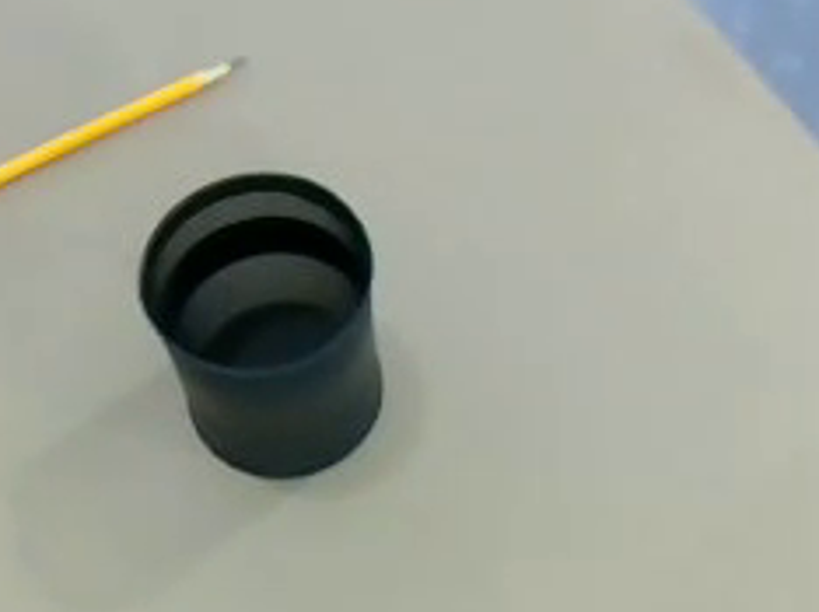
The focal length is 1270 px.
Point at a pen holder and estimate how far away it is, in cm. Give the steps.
Position in the image: (257, 264)
Opposite edges: (250, 175), (269, 476)
Size in pixels = sqrt((269 - 250)^2 + (476 - 175)^2) = 302 px
Real size ≈ 11.8 cm
Depth = focal length * real size / size in pixels = 1270 * 11.8 / 302 = 49.6 cm
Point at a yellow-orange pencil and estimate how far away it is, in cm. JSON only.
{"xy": [71, 141], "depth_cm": 59.2}
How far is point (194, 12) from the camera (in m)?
0.62
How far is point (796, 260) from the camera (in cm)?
52.0
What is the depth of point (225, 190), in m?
0.46
